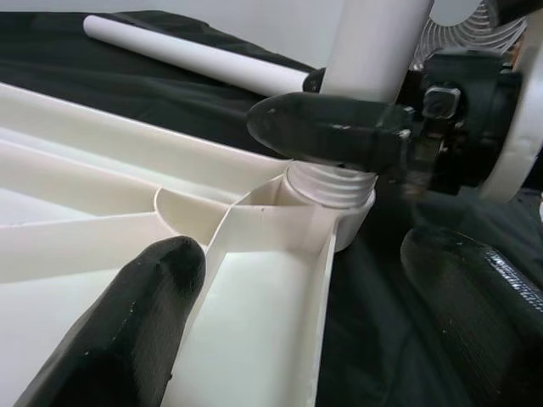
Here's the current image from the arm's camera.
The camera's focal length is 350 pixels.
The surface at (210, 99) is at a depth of 0.332 m.
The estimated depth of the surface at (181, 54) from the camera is 0.357 m.
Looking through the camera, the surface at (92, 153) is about 0.215 m away.
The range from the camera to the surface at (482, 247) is 0.080 m.
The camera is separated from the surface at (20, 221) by 0.170 m.
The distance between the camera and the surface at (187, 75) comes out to 0.362 m.
